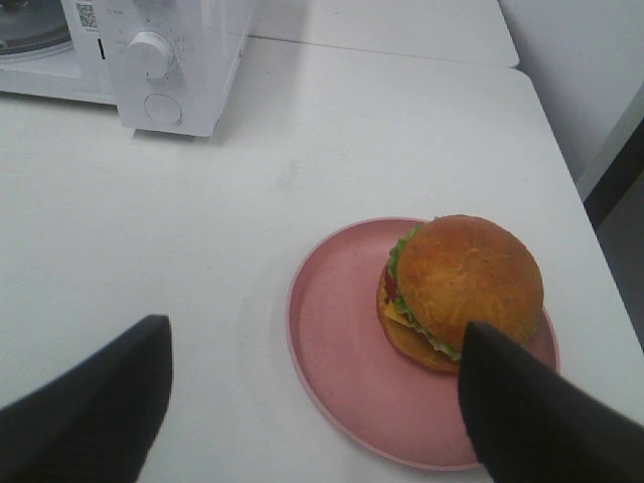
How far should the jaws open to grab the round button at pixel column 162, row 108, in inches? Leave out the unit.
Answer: 1.4
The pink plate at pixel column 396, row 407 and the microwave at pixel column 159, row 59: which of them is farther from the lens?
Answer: microwave
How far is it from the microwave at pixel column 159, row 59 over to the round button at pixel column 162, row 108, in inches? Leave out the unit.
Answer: 2.5
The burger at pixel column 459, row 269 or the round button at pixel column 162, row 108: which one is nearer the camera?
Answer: burger
